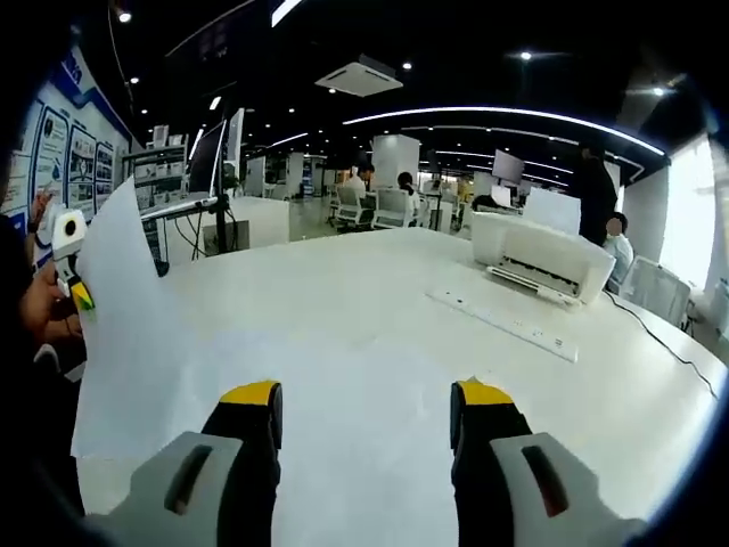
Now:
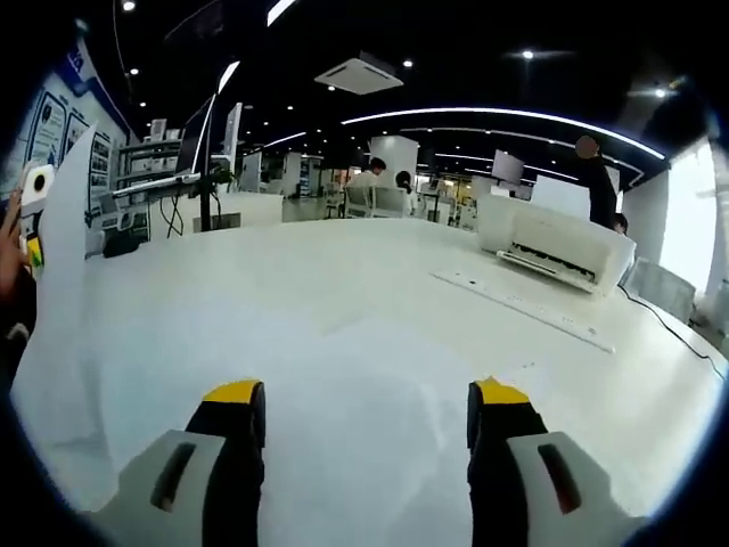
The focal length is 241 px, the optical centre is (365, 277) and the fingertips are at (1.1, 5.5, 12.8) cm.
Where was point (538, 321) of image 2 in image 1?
[511, 336]
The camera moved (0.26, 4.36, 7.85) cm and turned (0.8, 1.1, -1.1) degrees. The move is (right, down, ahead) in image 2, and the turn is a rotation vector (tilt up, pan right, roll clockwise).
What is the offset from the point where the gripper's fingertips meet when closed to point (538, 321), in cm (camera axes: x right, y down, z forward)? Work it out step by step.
Same point in image 1: (511, 336)
Lens distortion: too large to triangulate
Depth by eye ≈ 23.1 cm
Right of the camera ≈ 20.8 cm
Down from the camera ≈ 5.4 cm
From the fingertips = (right, down, depth) - fingertips = (20.8, 5.4, 23.1) - (1.1, 5.5, 12.8) = (19.7, -0.1, 10.3) cm
Is that point where the fingertips would close? no
